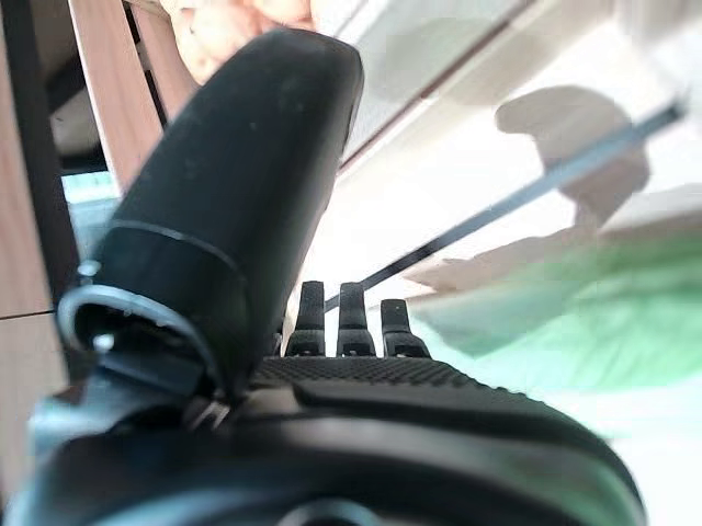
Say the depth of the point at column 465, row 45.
Approx. 15.2 centimeters.

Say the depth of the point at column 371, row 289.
Approx. 28.8 centimeters.

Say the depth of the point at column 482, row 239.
Approx. 22.7 centimeters.

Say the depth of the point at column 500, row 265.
Approx. 22.0 centimeters.

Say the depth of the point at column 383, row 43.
Approx. 13.6 centimeters.

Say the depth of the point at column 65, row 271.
Approx. 26.0 centimeters.

